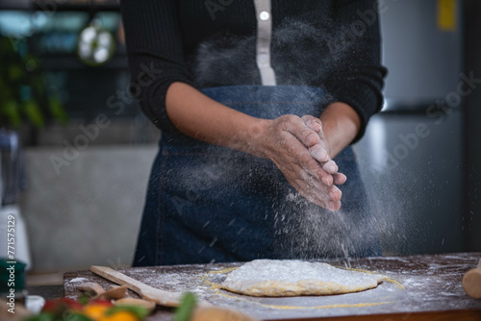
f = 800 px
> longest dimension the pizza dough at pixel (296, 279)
About 0.23m.
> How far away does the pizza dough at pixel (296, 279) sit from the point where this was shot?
Around 1.20m.
